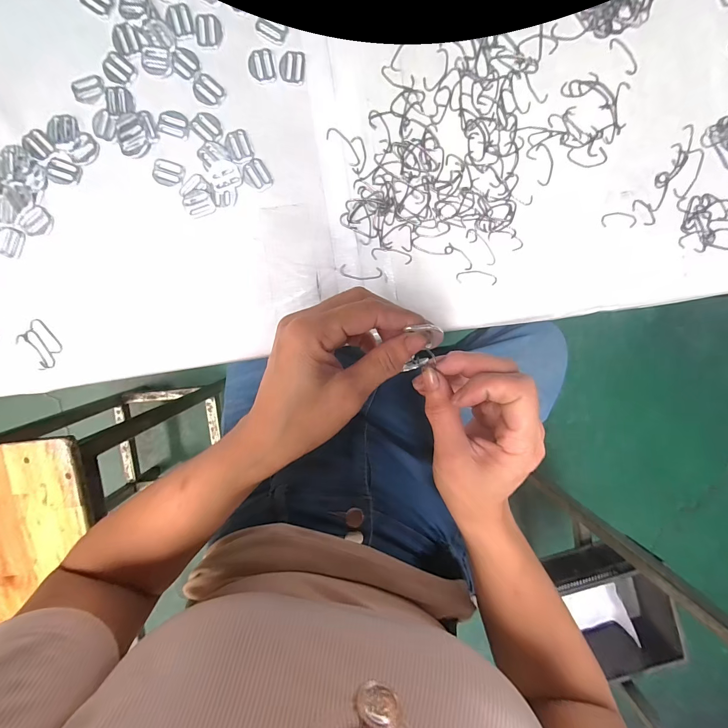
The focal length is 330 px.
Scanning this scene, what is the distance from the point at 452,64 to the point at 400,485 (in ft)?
1.340

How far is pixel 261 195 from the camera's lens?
1.038 feet

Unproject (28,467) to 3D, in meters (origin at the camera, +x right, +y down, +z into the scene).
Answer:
(-0.513, 0.158, 0.503)

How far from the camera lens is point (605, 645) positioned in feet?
2.782

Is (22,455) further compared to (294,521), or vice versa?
(22,455)

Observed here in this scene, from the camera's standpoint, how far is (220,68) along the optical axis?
30.6cm

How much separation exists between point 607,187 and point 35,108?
1.794 ft

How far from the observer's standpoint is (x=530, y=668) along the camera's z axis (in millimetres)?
250

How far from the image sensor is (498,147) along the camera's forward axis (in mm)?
317

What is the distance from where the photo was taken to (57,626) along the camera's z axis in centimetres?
18.3

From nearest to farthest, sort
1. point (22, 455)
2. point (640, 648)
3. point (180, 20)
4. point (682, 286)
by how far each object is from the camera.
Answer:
1. point (180, 20)
2. point (682, 286)
3. point (22, 455)
4. point (640, 648)

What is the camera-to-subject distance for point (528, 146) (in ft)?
1.040

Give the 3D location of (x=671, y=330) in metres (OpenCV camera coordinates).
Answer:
(1.098, -0.120, 1.177)

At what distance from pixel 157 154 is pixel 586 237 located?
1.387ft

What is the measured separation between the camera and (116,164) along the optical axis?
31.1 centimetres

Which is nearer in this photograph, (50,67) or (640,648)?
(50,67)

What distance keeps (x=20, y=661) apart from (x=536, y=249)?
0.459 m

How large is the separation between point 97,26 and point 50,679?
490mm

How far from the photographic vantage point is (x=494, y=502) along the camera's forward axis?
0.209 metres

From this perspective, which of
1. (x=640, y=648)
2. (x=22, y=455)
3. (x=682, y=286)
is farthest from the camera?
(x=640, y=648)

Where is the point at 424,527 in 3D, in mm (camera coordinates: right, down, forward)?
(60, 161, 326)

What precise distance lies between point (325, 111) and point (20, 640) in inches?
17.02
